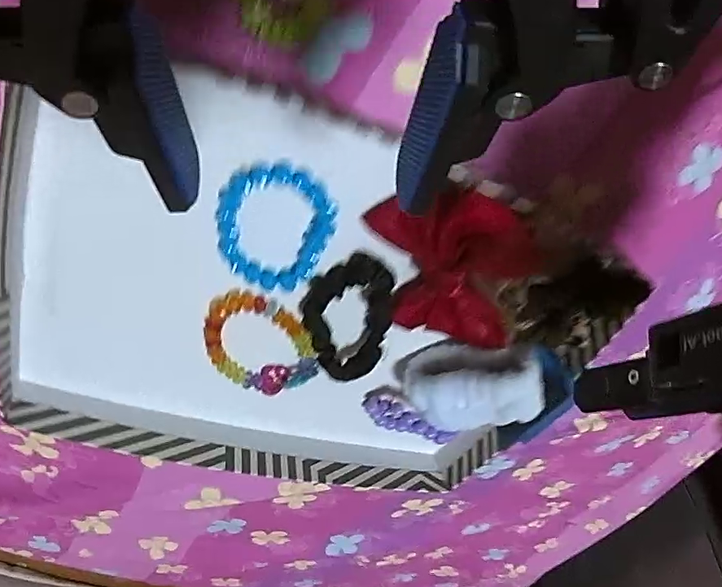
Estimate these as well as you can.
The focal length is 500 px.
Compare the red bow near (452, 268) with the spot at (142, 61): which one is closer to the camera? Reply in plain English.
Looks like the spot at (142, 61).
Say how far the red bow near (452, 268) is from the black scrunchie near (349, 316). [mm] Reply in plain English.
roughly 67 mm
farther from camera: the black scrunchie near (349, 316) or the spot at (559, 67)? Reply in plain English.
The more distant is the black scrunchie near (349, 316).
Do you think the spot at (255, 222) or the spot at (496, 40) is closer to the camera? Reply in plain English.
The spot at (496, 40) sits closer.
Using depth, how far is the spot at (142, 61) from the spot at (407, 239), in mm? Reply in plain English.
approx 173 mm
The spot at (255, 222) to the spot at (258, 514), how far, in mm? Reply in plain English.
About 314 mm.
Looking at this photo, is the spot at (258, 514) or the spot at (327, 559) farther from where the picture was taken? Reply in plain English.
The spot at (327, 559) is further.
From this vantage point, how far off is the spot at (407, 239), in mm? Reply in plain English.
It's 235 mm away.
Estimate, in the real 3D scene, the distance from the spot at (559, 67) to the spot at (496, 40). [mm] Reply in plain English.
Just about 11 mm.
